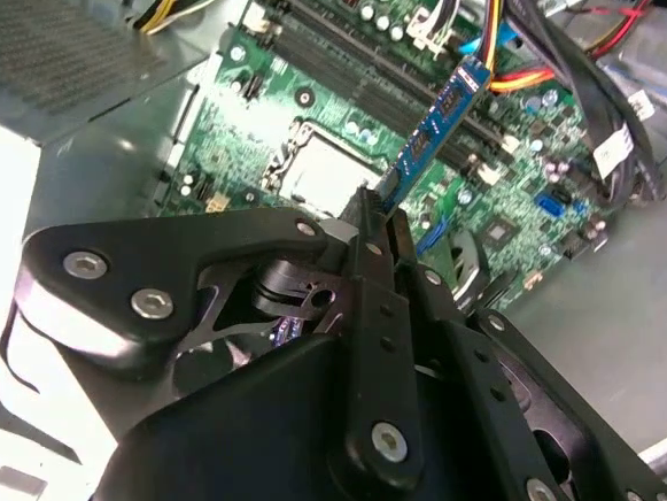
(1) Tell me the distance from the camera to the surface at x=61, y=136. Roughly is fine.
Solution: 15 cm
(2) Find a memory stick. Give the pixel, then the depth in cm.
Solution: x=434, y=126, 15 cm
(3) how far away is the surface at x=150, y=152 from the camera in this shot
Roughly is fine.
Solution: 26 cm
